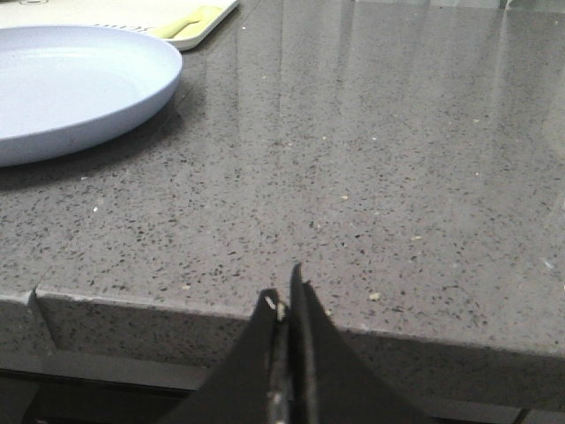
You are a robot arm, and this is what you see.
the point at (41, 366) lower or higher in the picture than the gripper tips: lower
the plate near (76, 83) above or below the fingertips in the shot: above
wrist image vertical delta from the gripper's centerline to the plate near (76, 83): up: 3.6 cm
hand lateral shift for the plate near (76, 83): left: 17.1 cm
